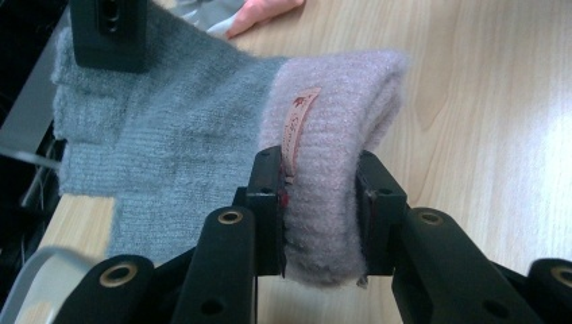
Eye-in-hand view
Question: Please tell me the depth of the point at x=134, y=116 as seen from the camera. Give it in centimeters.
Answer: 12.1 centimeters from the camera.

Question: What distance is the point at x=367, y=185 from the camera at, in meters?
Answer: Estimated at 0.078 meters.

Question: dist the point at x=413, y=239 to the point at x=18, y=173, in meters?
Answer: ~1.847 meters

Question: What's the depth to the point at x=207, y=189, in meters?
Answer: I'd estimate 0.122 meters.

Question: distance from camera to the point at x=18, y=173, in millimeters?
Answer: The point at x=18, y=173 sits about 1380 millimeters away.

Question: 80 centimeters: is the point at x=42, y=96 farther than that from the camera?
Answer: yes

